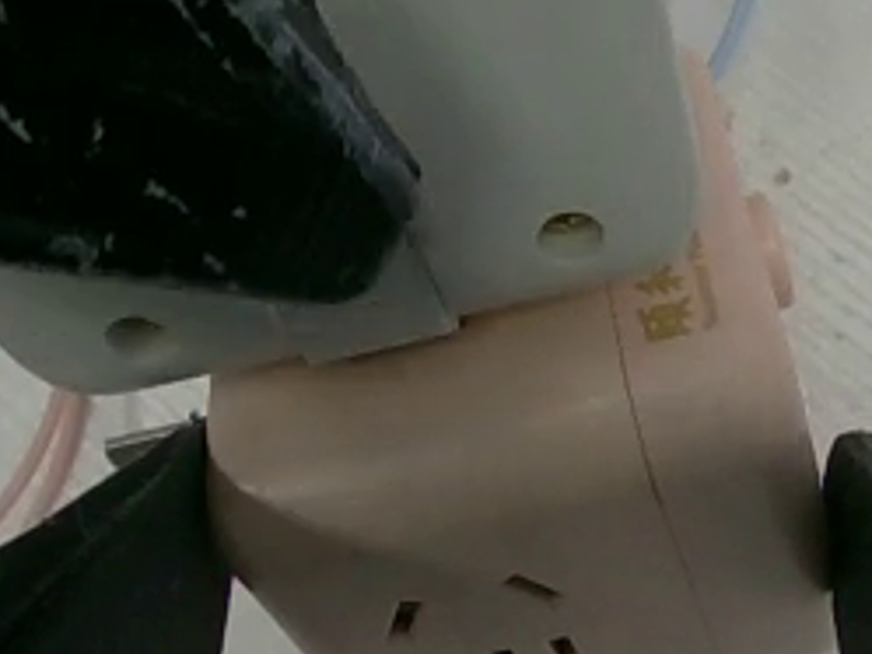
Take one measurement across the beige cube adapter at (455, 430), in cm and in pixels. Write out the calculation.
Real size ~ 5.4 cm
Edge pixels: (212, 488), (784, 352)
Size in pixels = sqrt((784 - 212)**2 + (488 - 352)**2) = 588 px
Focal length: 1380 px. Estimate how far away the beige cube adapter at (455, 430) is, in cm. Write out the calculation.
Distance from the camera = focal length * real size / size in pixels = 1380 * 5.4 / 588 = 12.7 cm
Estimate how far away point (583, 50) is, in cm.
10.6
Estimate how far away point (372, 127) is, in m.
0.10
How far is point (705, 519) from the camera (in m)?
0.13
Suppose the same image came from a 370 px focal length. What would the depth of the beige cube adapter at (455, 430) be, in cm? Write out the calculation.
Distance from the camera = focal length * real size / size in pixels = 370 * 5.4 / 588 = 3.4 cm
